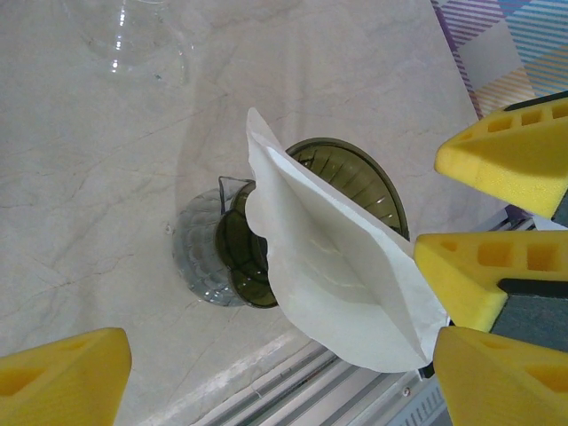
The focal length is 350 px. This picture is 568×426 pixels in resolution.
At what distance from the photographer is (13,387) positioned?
0.229 feet

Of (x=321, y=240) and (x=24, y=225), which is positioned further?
(x=24, y=225)

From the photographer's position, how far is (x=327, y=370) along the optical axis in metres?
0.369

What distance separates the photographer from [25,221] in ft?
0.867

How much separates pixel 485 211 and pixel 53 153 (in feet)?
2.008

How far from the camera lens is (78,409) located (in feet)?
0.233

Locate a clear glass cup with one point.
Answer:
(197, 257)

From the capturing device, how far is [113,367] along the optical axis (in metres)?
0.085

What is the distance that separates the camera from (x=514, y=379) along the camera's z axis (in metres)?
0.063

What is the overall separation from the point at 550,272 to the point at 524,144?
73 millimetres

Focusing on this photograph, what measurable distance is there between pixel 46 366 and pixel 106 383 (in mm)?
17

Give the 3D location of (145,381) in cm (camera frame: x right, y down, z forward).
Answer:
(-10.9, 13.6, 28.2)

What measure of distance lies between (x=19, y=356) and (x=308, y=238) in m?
0.119

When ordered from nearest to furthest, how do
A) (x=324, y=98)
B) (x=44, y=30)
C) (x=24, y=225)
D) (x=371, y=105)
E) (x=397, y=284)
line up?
(x=397, y=284) < (x=24, y=225) < (x=44, y=30) < (x=324, y=98) < (x=371, y=105)

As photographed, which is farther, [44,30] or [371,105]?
[371,105]

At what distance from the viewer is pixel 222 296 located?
11.67 inches

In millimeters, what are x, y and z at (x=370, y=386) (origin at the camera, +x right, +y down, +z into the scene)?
(104, 195, 391)

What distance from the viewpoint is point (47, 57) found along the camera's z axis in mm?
295
